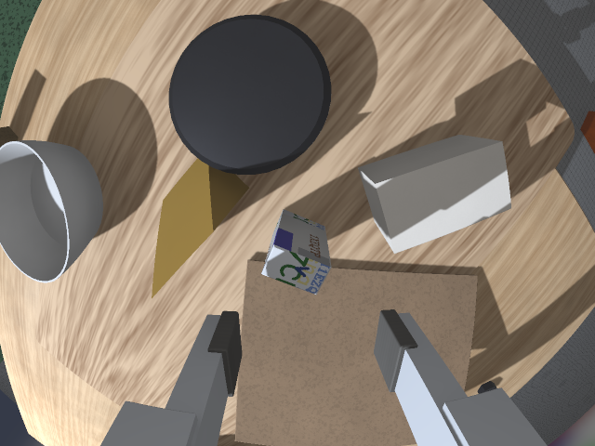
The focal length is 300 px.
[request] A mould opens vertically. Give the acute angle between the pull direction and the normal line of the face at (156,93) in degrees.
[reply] 0°
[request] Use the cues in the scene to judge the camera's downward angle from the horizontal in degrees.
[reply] 70°
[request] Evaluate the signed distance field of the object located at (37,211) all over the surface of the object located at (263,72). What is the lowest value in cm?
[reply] 8 cm
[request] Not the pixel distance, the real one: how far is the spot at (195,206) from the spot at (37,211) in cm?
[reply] 18 cm
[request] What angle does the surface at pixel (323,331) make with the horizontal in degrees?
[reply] 30°
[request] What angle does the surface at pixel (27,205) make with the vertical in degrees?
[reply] 15°
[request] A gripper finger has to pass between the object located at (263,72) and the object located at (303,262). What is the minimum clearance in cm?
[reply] 3 cm
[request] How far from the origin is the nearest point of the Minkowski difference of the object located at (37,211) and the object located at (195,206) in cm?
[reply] 5 cm
